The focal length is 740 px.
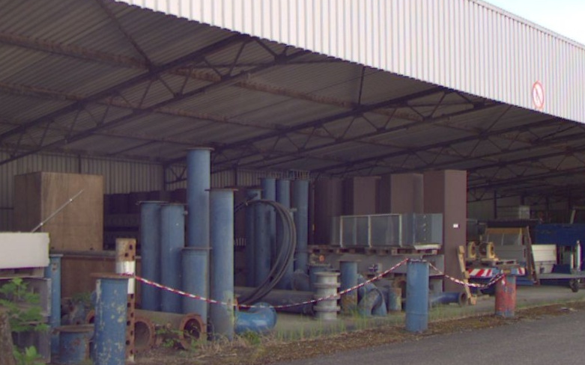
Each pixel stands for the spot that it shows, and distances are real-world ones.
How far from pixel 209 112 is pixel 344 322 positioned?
11398 millimetres

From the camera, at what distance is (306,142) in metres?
27.3

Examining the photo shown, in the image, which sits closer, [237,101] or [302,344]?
[302,344]

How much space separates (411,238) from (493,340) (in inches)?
184

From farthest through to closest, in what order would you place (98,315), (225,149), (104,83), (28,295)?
(225,149), (104,83), (28,295), (98,315)

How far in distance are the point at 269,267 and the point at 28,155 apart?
1175cm

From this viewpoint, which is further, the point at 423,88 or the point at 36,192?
the point at 423,88

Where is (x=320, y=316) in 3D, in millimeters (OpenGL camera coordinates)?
(431, -2121, -12392)

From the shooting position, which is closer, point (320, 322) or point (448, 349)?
point (448, 349)

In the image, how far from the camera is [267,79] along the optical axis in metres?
18.7

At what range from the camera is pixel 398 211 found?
16.8 metres

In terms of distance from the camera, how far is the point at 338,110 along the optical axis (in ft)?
74.7

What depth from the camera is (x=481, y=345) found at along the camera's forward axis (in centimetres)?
992

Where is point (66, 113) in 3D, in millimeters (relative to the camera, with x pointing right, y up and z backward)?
(-6120, 1840, -19642)

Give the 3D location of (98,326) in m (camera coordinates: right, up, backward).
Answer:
(-1.88, -1.34, -6.97)

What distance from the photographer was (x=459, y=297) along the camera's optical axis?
49.5ft

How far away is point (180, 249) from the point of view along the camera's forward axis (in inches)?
379

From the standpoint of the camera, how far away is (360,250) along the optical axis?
16.4m

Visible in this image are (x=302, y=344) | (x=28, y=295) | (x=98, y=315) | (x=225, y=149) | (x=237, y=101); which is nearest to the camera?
(x=98, y=315)

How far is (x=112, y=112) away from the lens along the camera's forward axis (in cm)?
2008

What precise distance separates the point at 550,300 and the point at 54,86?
1172 cm

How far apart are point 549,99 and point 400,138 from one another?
39.0 ft

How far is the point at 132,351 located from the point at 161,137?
1561 cm
